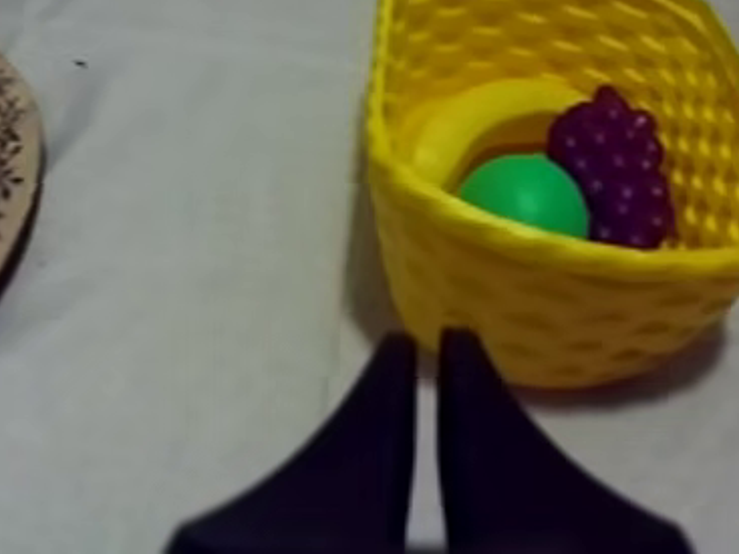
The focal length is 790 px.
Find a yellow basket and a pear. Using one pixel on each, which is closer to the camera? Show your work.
Yellow basket: pixel (566, 301), depth ≈ 25.6 cm
Pear: pixel (522, 194), depth ≈ 32.9 cm
Depths: 25.6 < 32.9
Closer to the camera: yellow basket
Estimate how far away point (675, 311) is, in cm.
26.8
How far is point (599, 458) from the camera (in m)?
0.300
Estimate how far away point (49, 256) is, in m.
0.317
